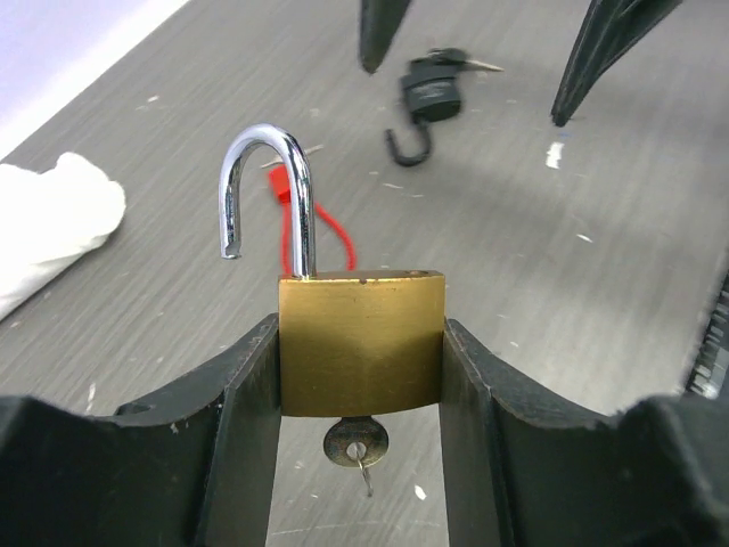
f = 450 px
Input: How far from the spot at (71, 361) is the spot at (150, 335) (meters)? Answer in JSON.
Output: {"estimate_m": 0.072}
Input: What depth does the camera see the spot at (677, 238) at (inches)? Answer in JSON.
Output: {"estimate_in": 13.8}
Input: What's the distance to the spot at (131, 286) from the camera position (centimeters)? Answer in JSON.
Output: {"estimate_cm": 40.4}
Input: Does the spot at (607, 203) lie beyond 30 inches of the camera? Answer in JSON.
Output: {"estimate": false}
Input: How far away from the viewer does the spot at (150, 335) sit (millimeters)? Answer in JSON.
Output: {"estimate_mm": 377}
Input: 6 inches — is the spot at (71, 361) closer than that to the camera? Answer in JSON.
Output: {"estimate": false}
